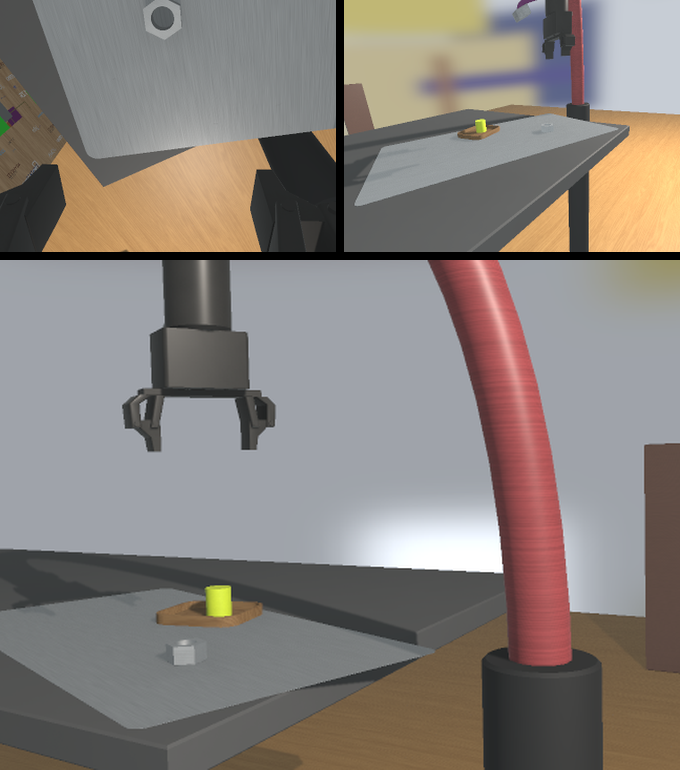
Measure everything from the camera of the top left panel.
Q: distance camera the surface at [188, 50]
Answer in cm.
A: ~28.5 cm
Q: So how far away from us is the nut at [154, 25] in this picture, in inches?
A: ~10.3 in
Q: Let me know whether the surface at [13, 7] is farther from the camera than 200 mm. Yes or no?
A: yes
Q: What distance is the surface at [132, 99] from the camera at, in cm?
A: ~31.3 cm
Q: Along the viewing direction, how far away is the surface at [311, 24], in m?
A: ~0.266 m
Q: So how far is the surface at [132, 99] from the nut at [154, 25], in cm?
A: ~8.3 cm
